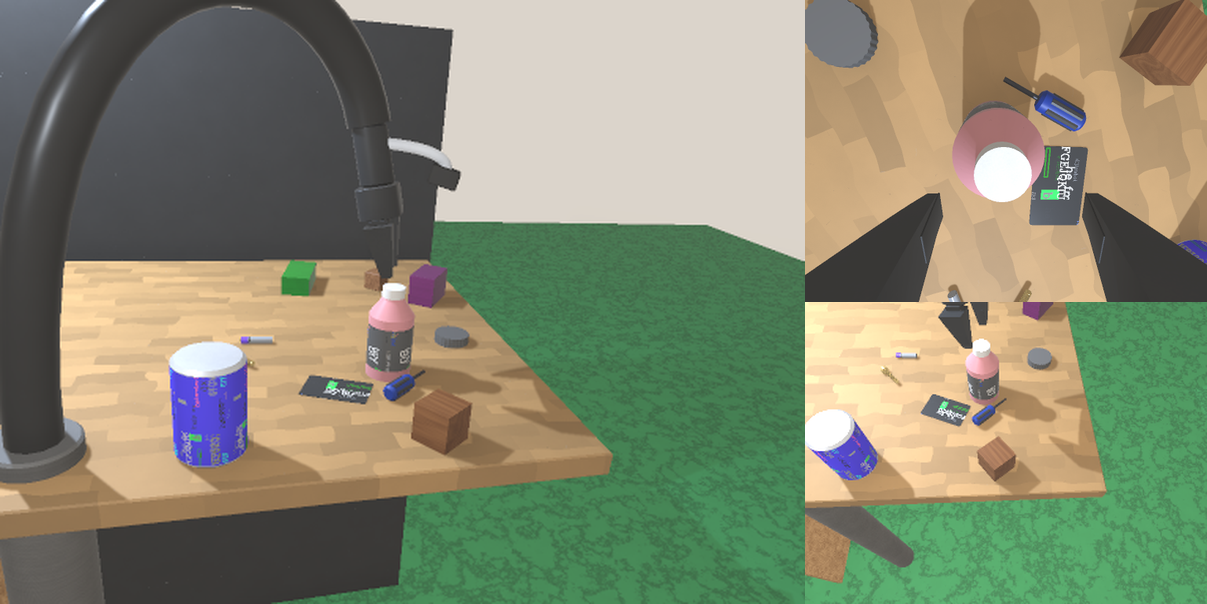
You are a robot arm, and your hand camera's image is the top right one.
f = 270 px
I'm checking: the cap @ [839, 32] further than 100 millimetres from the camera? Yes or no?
yes

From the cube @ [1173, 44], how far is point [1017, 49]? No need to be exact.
Around 126 millimetres.

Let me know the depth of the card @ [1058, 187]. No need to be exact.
Approximately 278 millimetres.

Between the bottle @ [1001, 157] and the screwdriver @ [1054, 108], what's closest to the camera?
The bottle is nearer the lens.

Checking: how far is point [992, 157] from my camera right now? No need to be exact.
Estimated at 137 millimetres.

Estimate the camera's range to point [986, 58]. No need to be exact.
Roughly 242 millimetres.

